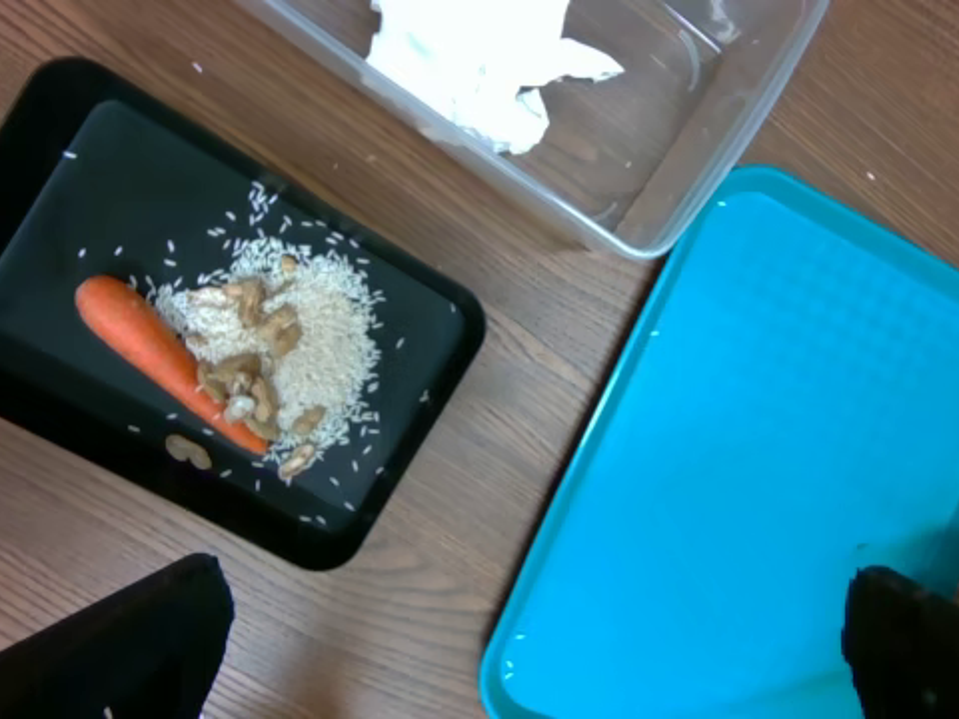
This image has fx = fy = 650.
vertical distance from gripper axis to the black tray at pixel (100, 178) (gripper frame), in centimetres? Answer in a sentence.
Nudge it 0.4 cm up.
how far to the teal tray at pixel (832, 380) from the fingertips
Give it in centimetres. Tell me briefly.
41.8 cm from the fingertips.
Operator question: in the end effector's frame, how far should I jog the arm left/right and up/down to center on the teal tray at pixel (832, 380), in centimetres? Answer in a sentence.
Move the gripper 20.5 cm right and 14.1 cm down.
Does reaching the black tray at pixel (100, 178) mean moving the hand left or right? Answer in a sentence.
I'd say left.
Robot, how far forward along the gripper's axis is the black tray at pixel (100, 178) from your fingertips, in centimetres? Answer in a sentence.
I'd say 30.7 cm.
